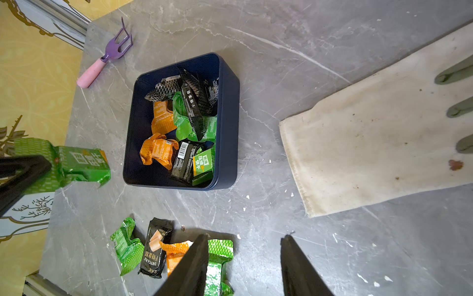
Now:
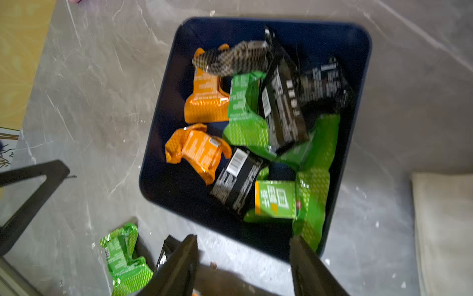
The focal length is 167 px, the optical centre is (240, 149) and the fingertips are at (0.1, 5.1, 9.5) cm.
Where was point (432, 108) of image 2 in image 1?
[284, 80]
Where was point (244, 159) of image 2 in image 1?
[186, 146]
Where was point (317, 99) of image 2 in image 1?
[217, 97]
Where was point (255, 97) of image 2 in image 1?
[183, 106]
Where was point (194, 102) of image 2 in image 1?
[157, 123]
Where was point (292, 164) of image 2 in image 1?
[213, 139]
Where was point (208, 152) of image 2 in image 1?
[166, 150]
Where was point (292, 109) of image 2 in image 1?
[191, 105]
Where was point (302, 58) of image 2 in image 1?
[208, 77]
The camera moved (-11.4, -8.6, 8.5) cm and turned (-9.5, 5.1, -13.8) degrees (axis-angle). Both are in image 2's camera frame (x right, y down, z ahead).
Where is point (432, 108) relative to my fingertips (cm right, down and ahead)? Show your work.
Same point in image 1: (284, 80)
Lens distortion: small
Without the rotation = (284, 80) rotated by (9.5, -5.1, 13.8) degrees = (291, 59)
Disparity in x = 291 - 432 = -141 px
Pixels from centre = 291 - 240 = 51 px
Depth = (focal length · move right - pixels from centre · move ahead) / disparity = (167 · (-11.4) - 51 · 8.5) / (-141) = (-1903.8 - 433.5) / (-141) = -2337.3 / (-141) = 16.6 cm
Right of the camera ≈ 19.2 cm
Down from the camera ≈ -3.8 cm
Offset = (right, down, depth) - fingertips = (19.2, -3.8, 16.6) - (0.1, 5.1, 9.5) = (19.1, -8.9, 7.1) cm
Would the fingertips close on that exact spot? no
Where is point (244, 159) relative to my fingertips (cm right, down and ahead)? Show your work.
Same point in image 1: (186, 146)
Lens distortion: small
Without the rotation = (186, 146) rotated by (9.5, -5.1, 13.8) degrees = (174, 102)
Disparity in x = 174 - 244 = -70 px
Pixels from centre = 174 - 240 = -66 px
Depth = (focal length · move right - pixels from centre · move ahead) / disparity = (167 · (-11.4) - (-66) · 8.5) / (-70) = (-1903.8 - (-561)) / (-70) = -1342.8 / (-70) = 19.2 cm
Right of the camera = (x - centre x) · depth / focal length = (244 - 240) · 19.2 / 167 = 0.5 cm
Down from the camera = (y - centre y) · depth / focal length = (159 - 149) · 19.2 / 167 = 1.1 cm
Offset = (right, down, depth) - fingertips = (0.5, 1.1, 19.2) - (0.1, 5.1, 9.5) = (0.4, -4.0, 9.7) cm
Would the fingertips close on that exact spot? no
